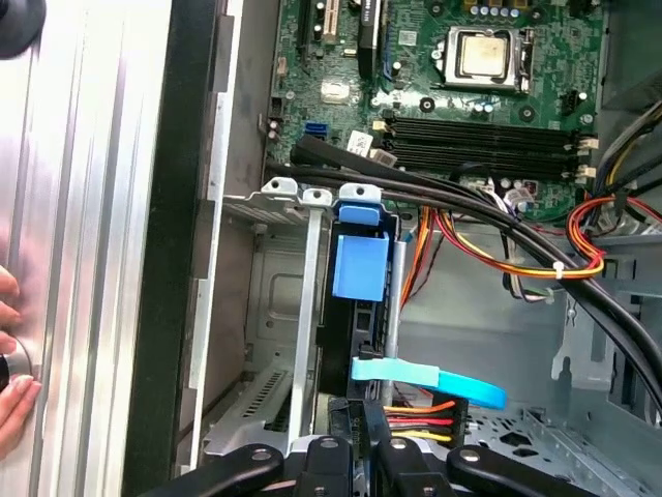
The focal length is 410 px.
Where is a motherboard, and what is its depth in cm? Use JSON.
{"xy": [430, 87], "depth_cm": 30.9}
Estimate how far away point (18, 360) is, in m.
0.335
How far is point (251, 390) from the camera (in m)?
0.259
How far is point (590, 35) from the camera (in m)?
0.304
